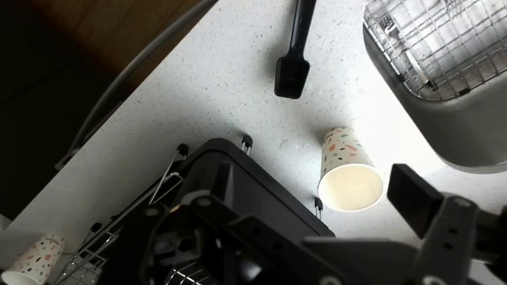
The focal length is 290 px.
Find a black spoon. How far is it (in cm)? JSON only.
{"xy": [293, 66], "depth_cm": 38.4}
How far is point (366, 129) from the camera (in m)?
0.462
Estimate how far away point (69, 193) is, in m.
0.625
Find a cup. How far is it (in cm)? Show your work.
Location: (351, 184)
Endpoints: (323, 141), (364, 209)
Span in pixels = √((364 - 323)² + (209 - 141)²) = 79 px
Real span ≈ 11.9 cm
Distance = focal length · real span / span in pixels = 290 · 11.9 / 79 = 43.7 cm
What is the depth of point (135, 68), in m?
0.531
